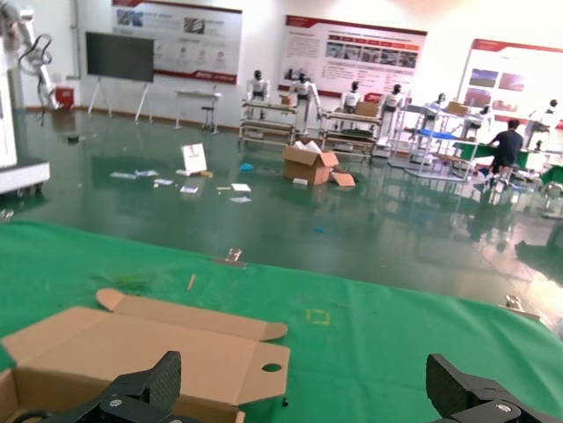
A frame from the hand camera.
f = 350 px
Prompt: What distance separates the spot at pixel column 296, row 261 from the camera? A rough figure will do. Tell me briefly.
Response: The depth of the spot at pixel column 296, row 261 is 103 inches.

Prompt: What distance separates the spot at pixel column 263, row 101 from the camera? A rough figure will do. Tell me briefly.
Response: The depth of the spot at pixel column 263, row 101 is 254 inches.

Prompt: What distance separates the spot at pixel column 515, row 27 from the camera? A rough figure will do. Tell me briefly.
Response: The depth of the spot at pixel column 515, row 27 is 227 inches.

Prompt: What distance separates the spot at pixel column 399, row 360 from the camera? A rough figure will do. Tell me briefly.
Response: The depth of the spot at pixel column 399, row 360 is 20 inches.

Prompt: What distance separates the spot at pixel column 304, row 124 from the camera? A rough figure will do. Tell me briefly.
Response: The depth of the spot at pixel column 304, row 124 is 252 inches.

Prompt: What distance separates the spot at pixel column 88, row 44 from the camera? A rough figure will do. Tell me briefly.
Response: The depth of the spot at pixel column 88, row 44 is 242 inches.

